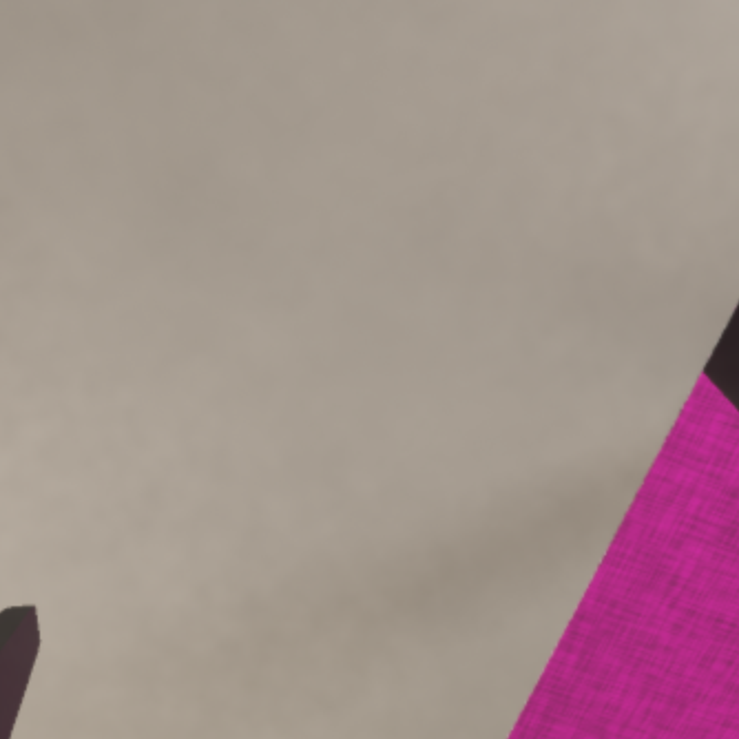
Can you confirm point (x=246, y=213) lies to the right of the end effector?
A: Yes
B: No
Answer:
B
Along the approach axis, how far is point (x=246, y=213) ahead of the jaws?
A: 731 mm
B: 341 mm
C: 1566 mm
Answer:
B
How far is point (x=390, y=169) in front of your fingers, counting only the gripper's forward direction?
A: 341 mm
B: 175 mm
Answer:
A
